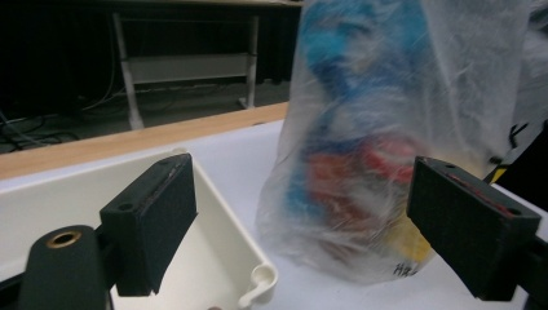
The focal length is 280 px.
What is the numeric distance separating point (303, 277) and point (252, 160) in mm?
202

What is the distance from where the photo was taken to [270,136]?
1.656 ft

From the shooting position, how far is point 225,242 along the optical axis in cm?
26.2

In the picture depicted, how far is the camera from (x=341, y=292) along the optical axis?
0.280 m

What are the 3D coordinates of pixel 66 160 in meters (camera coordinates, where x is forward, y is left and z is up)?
(0.416, 0.314, -0.006)

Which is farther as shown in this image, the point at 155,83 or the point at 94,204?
the point at 155,83

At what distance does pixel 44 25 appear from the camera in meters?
1.190

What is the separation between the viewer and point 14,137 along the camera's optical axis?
56.56 inches

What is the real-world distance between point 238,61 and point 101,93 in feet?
2.953

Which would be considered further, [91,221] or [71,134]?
[71,134]

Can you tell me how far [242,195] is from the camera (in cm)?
37.6

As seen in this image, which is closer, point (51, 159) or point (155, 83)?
point (51, 159)

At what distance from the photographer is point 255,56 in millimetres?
1863

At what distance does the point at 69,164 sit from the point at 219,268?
0.971 ft

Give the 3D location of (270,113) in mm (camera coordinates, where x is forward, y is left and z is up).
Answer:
(607, 10, 95)

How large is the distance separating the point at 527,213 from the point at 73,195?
0.324 metres

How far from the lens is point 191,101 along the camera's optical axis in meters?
1.984
